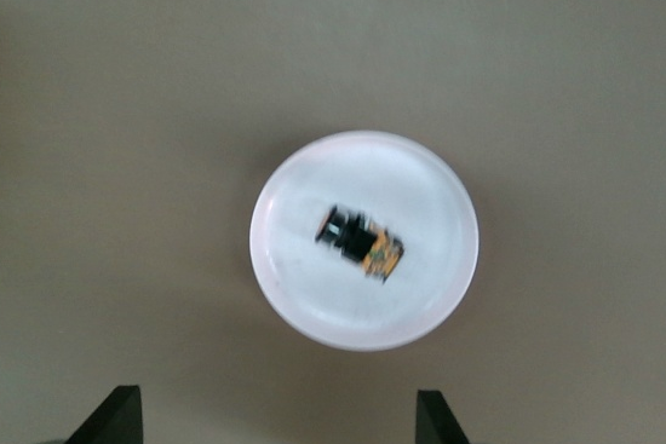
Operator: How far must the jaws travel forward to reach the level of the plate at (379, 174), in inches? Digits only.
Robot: 8.6
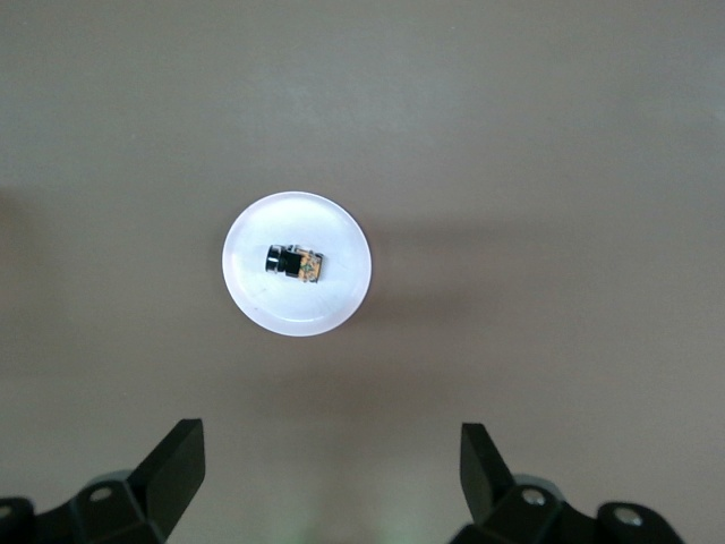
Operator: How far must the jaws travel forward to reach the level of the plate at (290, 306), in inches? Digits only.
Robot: 16.0
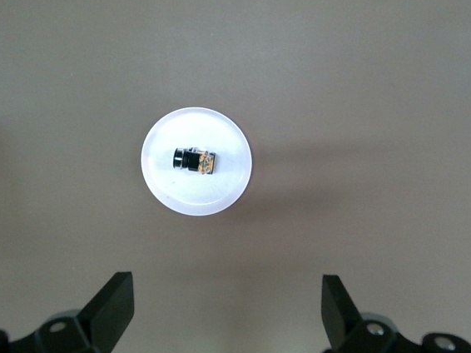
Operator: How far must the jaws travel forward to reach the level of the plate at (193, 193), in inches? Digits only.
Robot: 15.7
